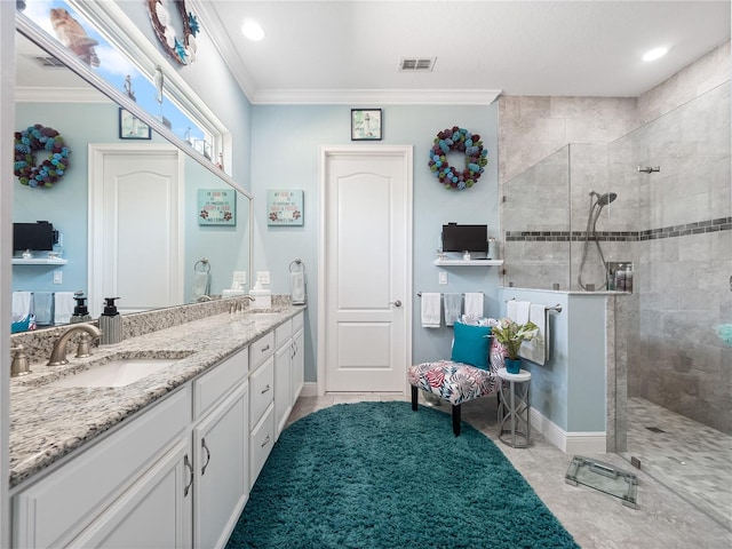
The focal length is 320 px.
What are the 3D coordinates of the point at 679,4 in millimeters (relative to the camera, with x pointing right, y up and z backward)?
(2029, 1748, -2090)

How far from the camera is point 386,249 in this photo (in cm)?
318

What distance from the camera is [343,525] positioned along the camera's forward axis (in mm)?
1475

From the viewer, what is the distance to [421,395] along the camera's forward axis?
3088 mm

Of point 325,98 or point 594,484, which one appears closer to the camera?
point 594,484

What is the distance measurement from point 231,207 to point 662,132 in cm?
323

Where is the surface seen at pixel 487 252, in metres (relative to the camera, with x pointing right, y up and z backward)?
(1.15, 0.21, -3.06)

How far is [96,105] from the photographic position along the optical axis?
1.28 m

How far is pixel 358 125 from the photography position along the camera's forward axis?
3.12 meters

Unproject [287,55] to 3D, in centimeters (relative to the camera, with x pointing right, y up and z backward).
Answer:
(-63, 175, -259)

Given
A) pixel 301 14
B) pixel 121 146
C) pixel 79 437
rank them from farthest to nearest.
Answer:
1. pixel 301 14
2. pixel 121 146
3. pixel 79 437

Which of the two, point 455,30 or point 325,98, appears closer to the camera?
point 455,30

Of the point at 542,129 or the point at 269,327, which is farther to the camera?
the point at 542,129

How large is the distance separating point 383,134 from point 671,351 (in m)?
2.93

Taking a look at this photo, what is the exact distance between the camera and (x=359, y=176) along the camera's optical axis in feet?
10.5

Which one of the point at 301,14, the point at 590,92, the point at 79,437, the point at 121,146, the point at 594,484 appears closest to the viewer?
the point at 79,437

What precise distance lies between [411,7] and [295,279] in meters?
2.23

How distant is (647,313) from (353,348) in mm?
2385

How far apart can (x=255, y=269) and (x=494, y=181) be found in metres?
2.47

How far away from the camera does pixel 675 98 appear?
111 inches

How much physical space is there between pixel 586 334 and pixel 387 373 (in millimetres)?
1725

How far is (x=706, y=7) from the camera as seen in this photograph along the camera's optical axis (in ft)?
6.95

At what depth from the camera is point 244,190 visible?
2.92 m
